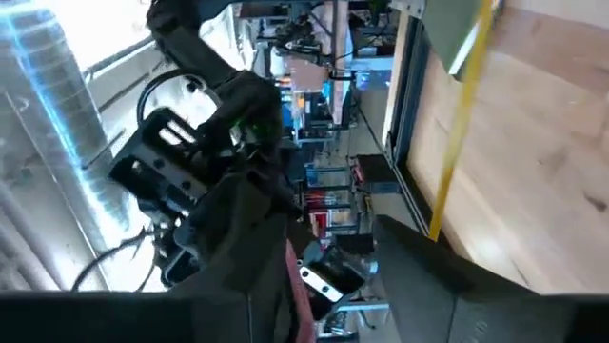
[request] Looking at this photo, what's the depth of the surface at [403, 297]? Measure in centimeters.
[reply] 8.0
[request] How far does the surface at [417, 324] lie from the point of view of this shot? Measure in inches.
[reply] 2.9
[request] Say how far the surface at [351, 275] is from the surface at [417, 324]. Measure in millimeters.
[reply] 150
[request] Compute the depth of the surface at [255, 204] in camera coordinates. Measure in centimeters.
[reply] 17.4
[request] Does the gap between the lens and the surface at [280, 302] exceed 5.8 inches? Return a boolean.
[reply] False
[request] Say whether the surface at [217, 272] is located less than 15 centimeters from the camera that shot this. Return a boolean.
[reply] True
